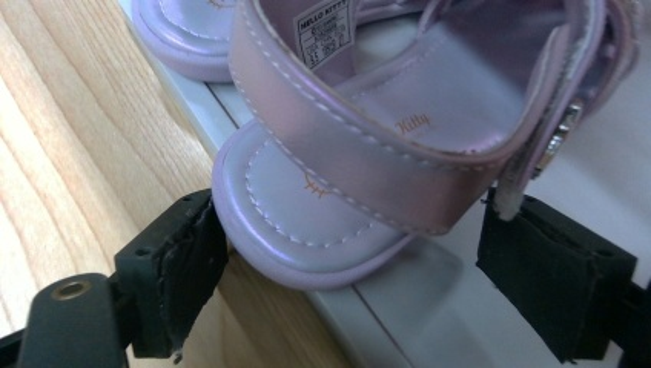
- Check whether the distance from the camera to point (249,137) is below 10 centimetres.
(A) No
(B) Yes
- (B)
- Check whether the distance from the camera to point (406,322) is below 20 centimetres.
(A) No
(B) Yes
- (B)
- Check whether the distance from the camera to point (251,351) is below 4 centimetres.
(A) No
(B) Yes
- (A)
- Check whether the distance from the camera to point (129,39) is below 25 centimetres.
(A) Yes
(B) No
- (A)
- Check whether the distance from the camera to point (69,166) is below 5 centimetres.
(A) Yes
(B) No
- (B)
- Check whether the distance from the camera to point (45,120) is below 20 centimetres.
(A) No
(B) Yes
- (B)
